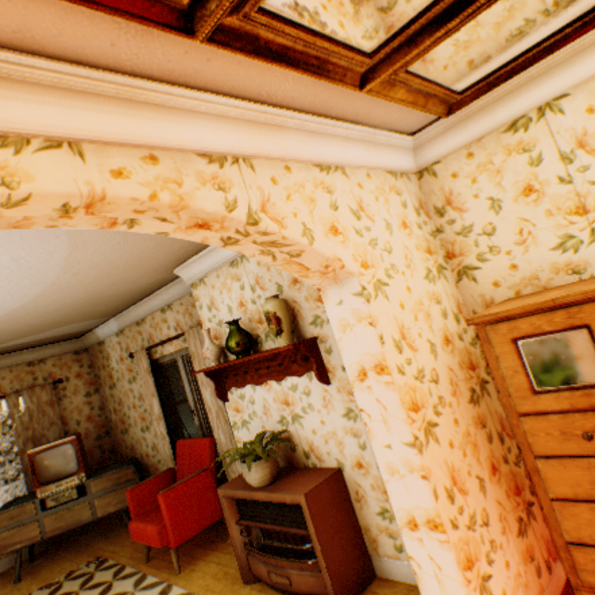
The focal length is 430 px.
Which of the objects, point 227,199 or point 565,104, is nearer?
point 227,199

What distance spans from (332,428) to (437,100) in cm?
263

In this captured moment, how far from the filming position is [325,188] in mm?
2420

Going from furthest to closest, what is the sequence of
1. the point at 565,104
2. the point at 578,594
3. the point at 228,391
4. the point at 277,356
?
the point at 228,391 → the point at 277,356 → the point at 565,104 → the point at 578,594

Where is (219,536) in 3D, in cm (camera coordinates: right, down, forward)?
(-98, 293, 534)

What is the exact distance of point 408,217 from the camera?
119 inches

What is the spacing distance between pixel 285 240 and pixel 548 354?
145 cm

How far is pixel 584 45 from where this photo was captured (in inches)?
96.9

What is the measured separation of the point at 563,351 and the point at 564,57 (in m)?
1.65

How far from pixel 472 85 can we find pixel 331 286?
1455 millimetres

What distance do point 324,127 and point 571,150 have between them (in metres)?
1.49

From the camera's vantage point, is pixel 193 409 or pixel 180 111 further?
pixel 193 409

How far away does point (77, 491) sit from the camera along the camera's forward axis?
6054 millimetres

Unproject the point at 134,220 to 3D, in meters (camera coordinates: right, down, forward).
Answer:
(-0.67, -0.31, 1.70)

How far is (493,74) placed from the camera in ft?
8.30

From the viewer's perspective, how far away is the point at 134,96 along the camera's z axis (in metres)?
1.54

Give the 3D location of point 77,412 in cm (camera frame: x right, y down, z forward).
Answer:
(-399, 207, 756)

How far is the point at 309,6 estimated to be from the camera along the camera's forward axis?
1.49 metres

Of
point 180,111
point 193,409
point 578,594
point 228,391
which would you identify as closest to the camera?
point 180,111

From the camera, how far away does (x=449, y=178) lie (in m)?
3.14

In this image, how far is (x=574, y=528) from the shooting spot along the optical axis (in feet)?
7.72

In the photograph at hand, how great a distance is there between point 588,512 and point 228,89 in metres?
2.66

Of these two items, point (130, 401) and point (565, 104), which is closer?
point (565, 104)
